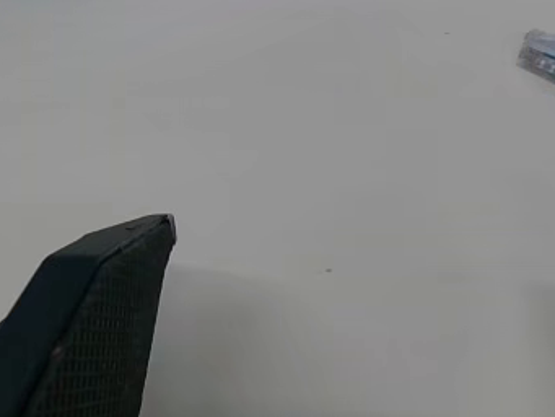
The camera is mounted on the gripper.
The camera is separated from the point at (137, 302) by 8.6 centimeters.
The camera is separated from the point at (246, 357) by 11.5 centimeters.
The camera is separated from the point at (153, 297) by 9.4 centimeters.
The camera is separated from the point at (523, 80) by 17.7 centimeters.
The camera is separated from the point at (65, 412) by 6.6 centimeters.
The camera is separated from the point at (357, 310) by 12.5 centimeters.
